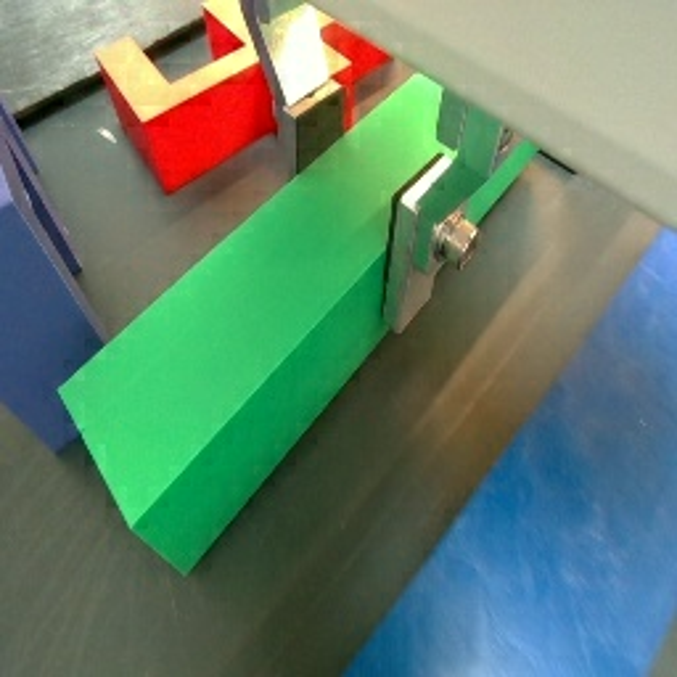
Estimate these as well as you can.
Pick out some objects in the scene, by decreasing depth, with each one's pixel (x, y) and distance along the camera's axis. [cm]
1. red block: [186, 128]; 19.5 cm
2. blue block: [48, 331]; 12.0 cm
3. blue block: [564, 561]; 8.4 cm

